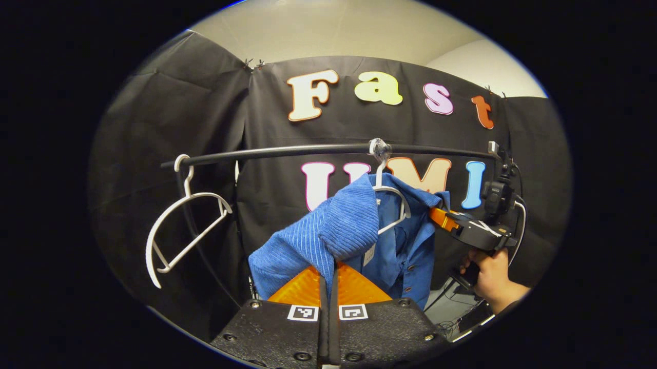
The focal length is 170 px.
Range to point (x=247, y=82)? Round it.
Somewhere near 63 centimetres.
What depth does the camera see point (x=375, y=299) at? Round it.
The camera is 8 centimetres from point (x=375, y=299).
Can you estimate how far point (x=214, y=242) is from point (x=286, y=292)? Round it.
Somewhere around 74 centimetres.
